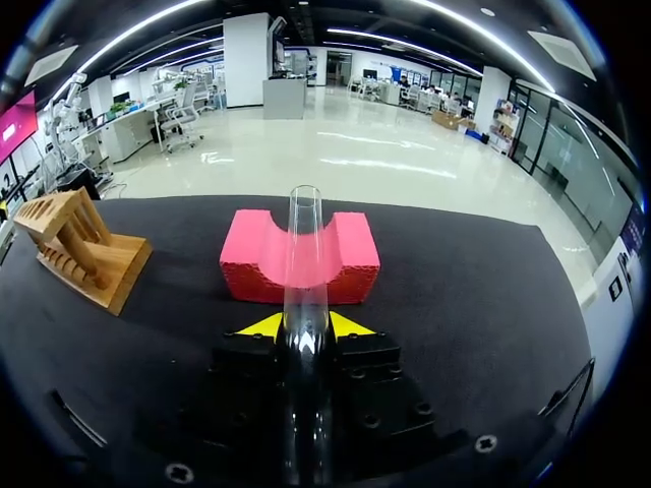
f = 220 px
closer one? pixel column 259, row 148 / pixel column 203, row 340
Format: JSON
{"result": "pixel column 203, row 340"}

What's the length of the vector from pixel column 171, row 185 to pixel column 152, row 222 (millimeters)? A rough figure will do. Format: JSON
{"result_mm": 2005}

Any idea how far the pink block at column 351, row 262 is from pixel column 203, row 340 (millimeters)? A rough figure will do. Format: JSON
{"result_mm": 93}

